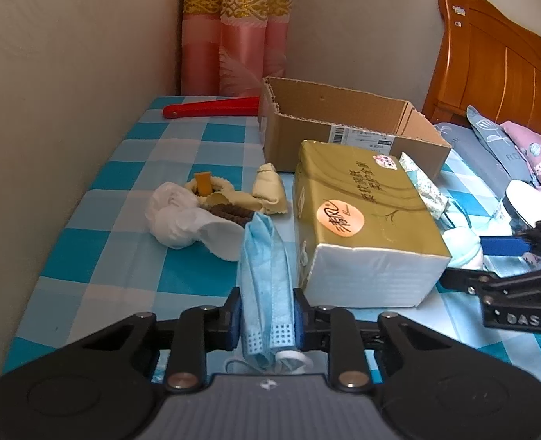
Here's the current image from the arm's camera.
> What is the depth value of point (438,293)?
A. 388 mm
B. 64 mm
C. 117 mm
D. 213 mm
D. 213 mm
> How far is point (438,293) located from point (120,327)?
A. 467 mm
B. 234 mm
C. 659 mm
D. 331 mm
B. 234 mm
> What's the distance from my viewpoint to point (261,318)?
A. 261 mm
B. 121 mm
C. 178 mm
B. 121 mm
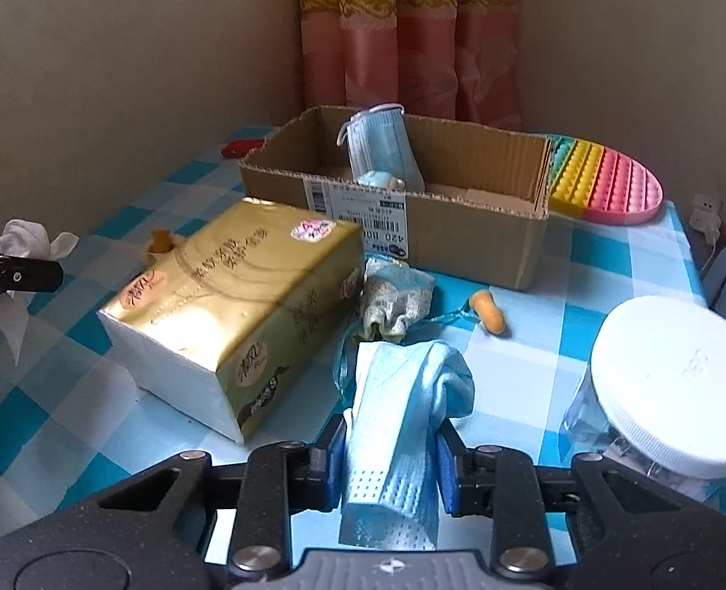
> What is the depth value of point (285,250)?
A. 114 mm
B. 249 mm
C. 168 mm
B. 249 mm
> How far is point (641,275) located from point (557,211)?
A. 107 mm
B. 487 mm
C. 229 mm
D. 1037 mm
A. 107 mm
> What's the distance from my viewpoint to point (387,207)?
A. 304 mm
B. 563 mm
A. 304 mm
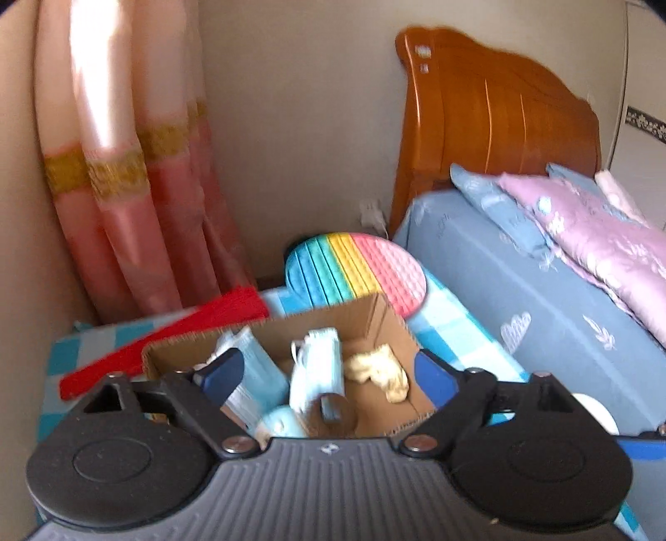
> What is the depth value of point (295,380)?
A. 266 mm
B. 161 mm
A. 266 mm
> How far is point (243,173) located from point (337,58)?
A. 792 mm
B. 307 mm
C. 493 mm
C. 493 mm
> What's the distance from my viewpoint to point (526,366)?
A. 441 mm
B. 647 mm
B. 647 mm
